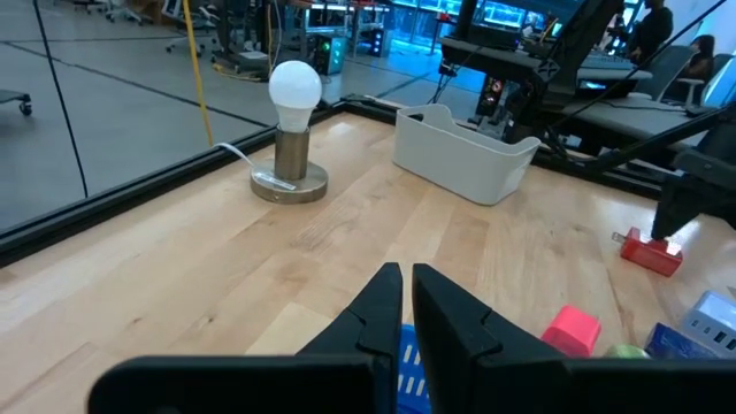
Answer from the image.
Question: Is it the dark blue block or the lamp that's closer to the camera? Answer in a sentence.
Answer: Of the two, the dark blue block and the lamp, the one nearest the camera is the dark blue block.

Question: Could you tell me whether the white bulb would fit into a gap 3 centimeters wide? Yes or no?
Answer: No.

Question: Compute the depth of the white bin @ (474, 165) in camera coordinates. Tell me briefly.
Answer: The scene depth at the white bin @ (474, 165) is 50 centimeters.

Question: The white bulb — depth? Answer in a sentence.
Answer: The camera's distance to the white bulb comes out to 40 centimeters.

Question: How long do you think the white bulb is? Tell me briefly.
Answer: Physically, the white bulb is about 8 centimeters in length.

